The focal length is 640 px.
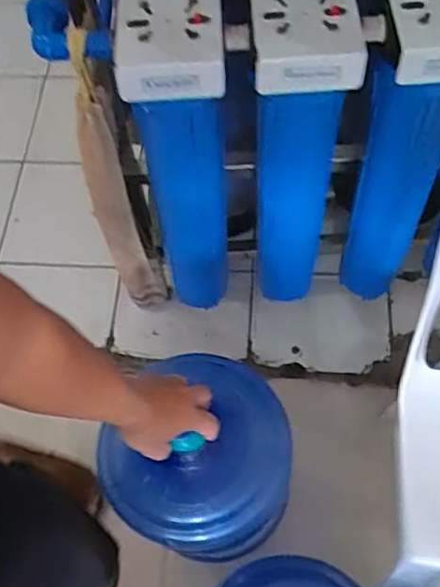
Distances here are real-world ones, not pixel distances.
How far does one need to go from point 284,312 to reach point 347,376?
18.5 centimetres

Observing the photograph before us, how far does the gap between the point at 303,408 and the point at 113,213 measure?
0.590 meters

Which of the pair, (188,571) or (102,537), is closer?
(102,537)

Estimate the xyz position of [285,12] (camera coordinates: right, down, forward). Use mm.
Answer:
(70, -298, 691)

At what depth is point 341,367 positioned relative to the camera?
131.6 centimetres

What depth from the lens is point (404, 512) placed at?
89.5 cm

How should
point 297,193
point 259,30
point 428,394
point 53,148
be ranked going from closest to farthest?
1. point 259,30
2. point 428,394
3. point 297,193
4. point 53,148

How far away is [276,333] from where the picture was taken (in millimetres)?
1344

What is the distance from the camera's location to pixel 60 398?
48.8 centimetres

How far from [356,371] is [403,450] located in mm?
418

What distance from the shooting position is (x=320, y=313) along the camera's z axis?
1.371m

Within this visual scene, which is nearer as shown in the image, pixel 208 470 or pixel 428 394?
pixel 208 470

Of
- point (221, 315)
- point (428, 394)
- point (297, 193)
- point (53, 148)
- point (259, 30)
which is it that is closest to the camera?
point (259, 30)

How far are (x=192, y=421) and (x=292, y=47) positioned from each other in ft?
1.344

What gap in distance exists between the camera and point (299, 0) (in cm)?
71.6

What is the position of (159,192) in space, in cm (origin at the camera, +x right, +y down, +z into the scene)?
(-9.0, -14.9, 95.1)

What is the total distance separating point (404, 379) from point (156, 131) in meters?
0.468

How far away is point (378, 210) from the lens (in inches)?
40.24

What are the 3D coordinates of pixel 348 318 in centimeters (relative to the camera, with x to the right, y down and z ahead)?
(27.6, 5.4, 137.3)

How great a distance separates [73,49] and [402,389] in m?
0.612

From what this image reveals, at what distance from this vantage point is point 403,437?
90.2 centimetres

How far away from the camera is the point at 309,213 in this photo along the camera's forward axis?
118.0cm

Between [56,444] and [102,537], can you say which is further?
[56,444]
